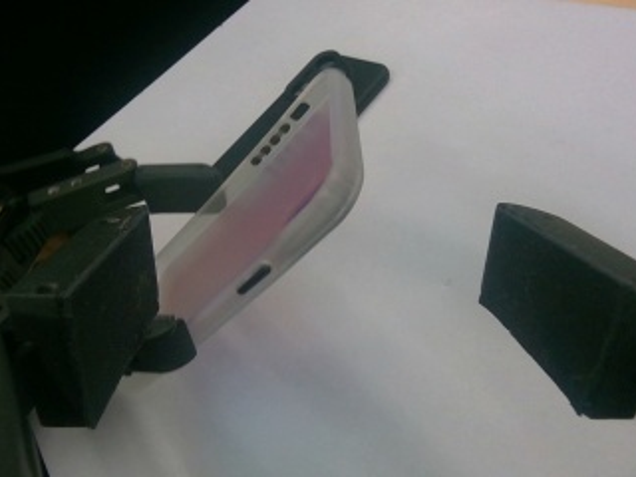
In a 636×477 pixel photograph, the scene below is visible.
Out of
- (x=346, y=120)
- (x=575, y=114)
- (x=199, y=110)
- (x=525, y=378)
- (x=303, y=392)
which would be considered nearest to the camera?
(x=346, y=120)

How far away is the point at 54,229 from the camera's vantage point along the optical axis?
18.5 cm

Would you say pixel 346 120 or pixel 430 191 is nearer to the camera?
pixel 346 120

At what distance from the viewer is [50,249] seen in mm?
188

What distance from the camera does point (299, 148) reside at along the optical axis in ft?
0.492

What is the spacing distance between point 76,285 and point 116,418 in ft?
0.804

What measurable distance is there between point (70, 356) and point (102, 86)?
2.297 ft

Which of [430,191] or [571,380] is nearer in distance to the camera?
[571,380]

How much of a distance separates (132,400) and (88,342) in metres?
0.234

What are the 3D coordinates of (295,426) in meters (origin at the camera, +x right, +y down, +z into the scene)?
(-0.012, 0.100, 0.230)

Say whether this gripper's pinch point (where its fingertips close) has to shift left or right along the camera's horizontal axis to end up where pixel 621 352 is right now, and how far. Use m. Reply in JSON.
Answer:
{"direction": "right", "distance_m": 0.046}

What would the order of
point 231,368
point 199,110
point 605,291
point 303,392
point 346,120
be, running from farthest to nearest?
point 199,110
point 231,368
point 303,392
point 346,120
point 605,291

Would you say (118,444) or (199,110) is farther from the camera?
(199,110)

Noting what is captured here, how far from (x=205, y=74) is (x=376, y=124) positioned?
0.222m

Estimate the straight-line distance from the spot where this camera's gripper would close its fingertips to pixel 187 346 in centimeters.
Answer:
6.0

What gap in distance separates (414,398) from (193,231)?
137 millimetres

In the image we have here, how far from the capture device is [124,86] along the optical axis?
659mm

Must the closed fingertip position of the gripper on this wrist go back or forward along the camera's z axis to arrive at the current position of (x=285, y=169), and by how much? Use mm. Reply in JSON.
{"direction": "forward", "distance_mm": 39}

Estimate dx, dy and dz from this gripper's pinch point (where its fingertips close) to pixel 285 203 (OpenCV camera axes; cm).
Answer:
(-1.1, -1.7, 1.9)

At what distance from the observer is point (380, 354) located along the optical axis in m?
0.237

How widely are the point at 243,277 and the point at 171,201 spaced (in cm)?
9.1

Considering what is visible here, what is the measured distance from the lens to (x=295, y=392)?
0.786 feet

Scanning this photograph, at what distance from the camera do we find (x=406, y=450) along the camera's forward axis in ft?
0.685

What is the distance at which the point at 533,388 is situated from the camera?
208 millimetres

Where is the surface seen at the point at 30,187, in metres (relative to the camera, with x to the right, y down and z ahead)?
(-0.134, -0.024, 0.192)

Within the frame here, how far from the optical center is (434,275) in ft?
0.834

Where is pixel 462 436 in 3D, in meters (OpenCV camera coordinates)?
(0.067, 0.092, 0.205)
